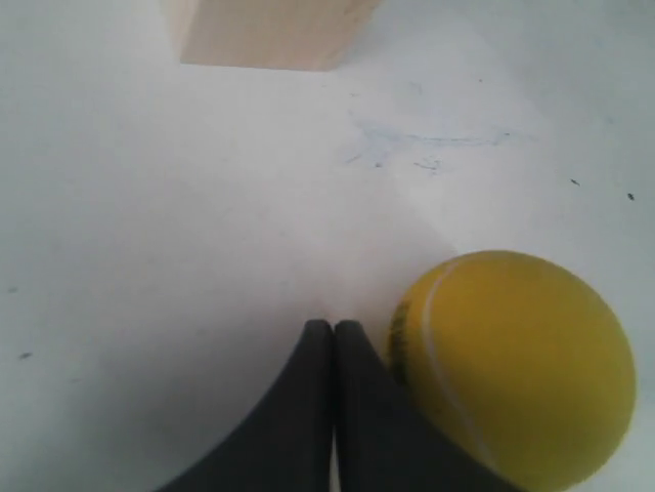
From the camera's point of view, which is nearer: the spot at pixel <290, 208> or the spot at pixel <192, 272>?
the spot at pixel <192, 272>

Distance from camera: which is greater, the spot at pixel <432, 53> or the spot at pixel <336, 357>?
the spot at pixel <432, 53>

how far behind the spot at pixel <378, 378>, depth-wise, is the spot at pixel <306, 305>? A rough figure will do.
62 mm

Find the depth of the spot at pixel <315, 367>. A rough figure will do.
92 mm

